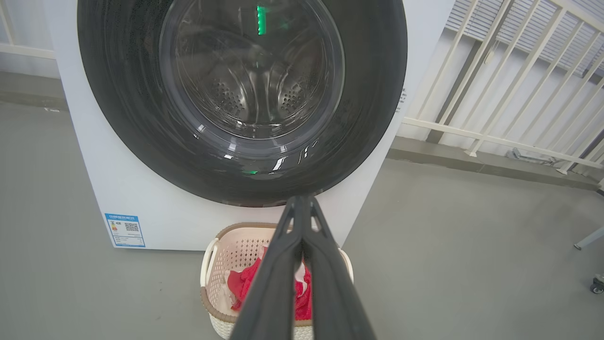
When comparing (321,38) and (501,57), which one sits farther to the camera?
(501,57)

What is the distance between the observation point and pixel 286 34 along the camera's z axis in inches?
14.92

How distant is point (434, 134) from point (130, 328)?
176.7 cm

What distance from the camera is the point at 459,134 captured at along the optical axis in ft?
4.977

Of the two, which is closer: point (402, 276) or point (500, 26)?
point (402, 276)

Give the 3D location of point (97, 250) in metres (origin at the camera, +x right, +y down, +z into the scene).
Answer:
(-0.491, 0.165, 0.527)

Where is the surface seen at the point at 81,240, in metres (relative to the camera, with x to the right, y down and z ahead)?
(-0.538, 0.144, 0.532)

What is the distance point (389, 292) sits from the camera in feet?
2.220

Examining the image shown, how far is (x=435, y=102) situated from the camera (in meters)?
1.419

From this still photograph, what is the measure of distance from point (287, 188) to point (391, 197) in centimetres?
80.4

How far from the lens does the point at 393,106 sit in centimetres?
40.1

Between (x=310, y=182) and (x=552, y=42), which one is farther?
(x=552, y=42)

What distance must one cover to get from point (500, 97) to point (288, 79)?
1.644m

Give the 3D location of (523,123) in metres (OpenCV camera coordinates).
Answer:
(1.499, -0.399, 1.489)

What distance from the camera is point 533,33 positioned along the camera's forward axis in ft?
3.905

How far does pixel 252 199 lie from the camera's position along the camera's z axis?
0.491 metres

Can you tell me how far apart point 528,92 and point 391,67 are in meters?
1.677

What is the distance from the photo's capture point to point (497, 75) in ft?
4.292

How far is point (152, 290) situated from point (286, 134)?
0.455 metres

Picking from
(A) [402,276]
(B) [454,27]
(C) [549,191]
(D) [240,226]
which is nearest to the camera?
(D) [240,226]

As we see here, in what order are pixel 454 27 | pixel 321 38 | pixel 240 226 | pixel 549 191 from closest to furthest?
pixel 321 38
pixel 240 226
pixel 454 27
pixel 549 191

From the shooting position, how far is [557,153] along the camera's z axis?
5.326 feet

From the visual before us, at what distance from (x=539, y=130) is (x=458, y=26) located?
1.017 metres
